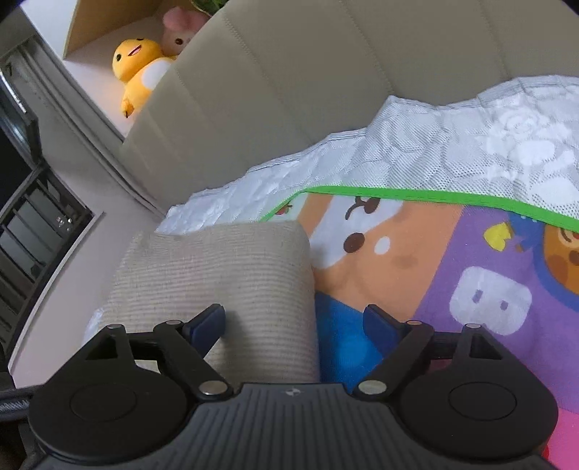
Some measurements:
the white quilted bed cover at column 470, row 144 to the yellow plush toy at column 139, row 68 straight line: 102.8 cm
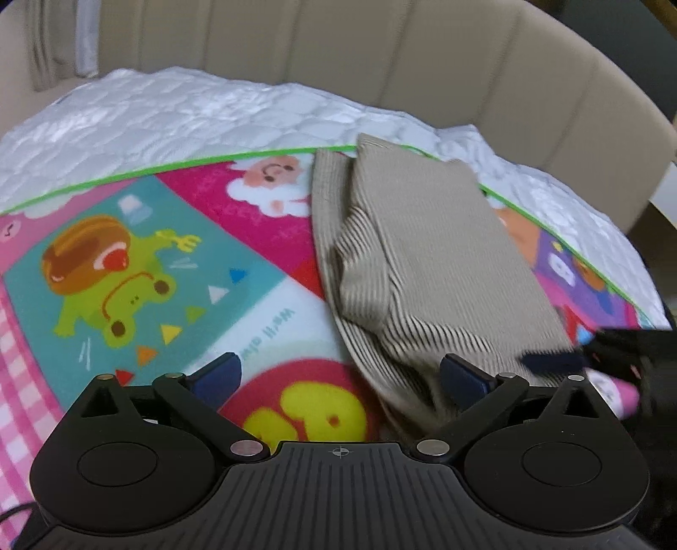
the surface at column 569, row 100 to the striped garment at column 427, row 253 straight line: 53.0 cm
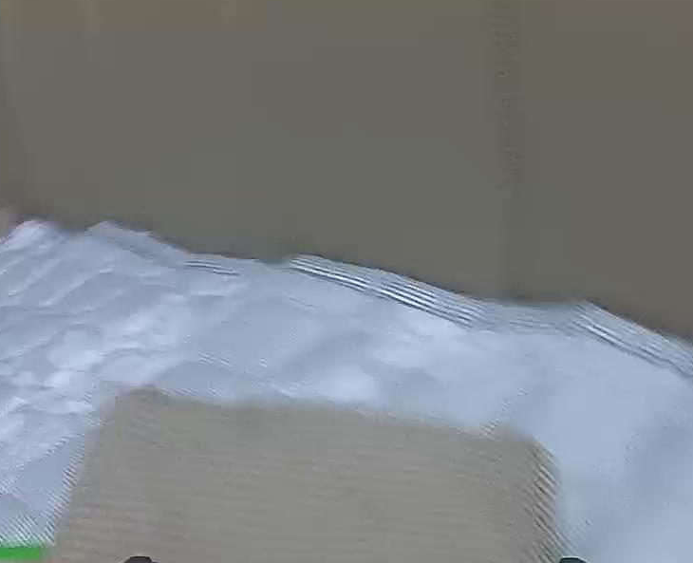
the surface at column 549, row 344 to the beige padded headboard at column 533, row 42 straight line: 16.0 cm
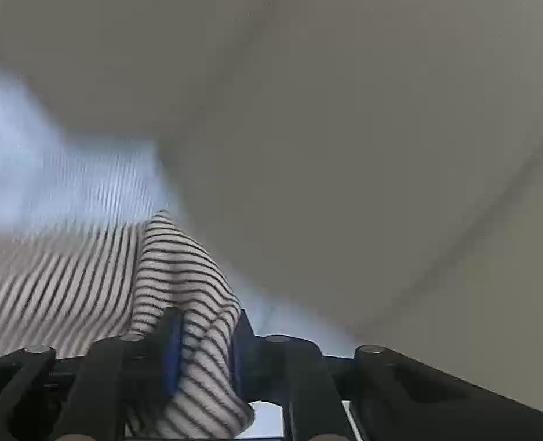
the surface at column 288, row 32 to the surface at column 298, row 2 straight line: 2.2 cm
